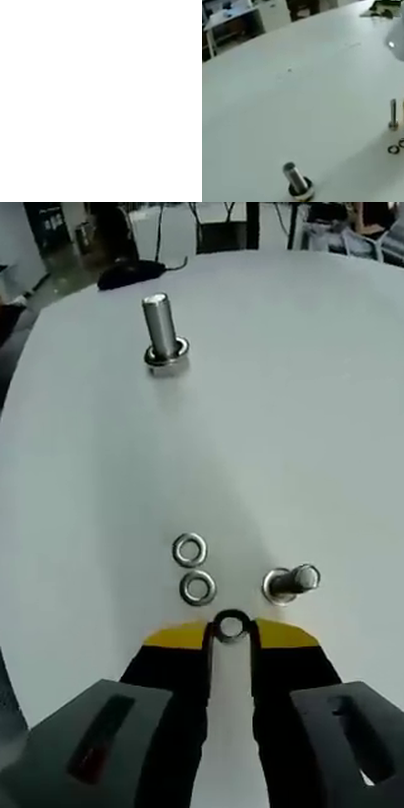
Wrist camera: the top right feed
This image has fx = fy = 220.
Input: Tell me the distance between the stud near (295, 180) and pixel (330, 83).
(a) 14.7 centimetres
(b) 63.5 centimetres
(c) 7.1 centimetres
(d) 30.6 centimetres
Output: (d) 30.6 centimetres
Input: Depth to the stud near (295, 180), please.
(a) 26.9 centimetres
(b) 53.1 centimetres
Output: (a) 26.9 centimetres
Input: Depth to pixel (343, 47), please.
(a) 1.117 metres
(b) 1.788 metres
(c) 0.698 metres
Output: (c) 0.698 metres
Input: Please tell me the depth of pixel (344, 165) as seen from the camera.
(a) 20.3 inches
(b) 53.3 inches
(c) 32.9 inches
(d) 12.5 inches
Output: (d) 12.5 inches
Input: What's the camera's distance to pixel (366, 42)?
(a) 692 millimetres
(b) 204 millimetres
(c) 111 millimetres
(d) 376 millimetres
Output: (a) 692 millimetres
